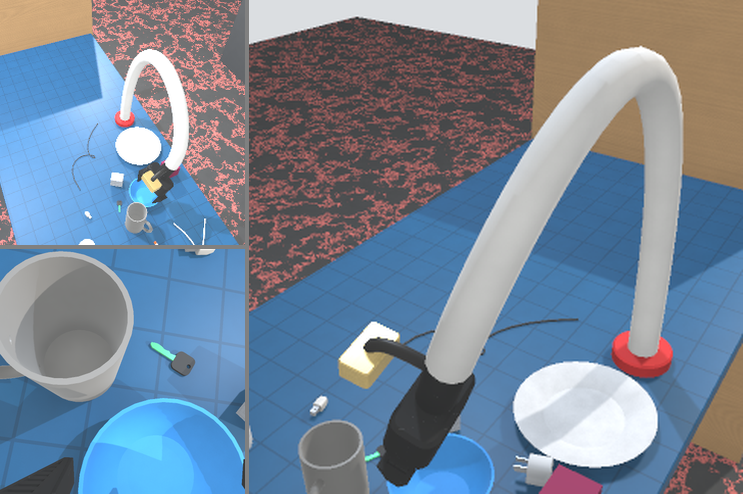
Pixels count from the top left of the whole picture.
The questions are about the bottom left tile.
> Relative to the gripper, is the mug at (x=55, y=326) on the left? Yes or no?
Yes.
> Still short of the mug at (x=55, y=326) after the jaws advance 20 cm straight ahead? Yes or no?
No.
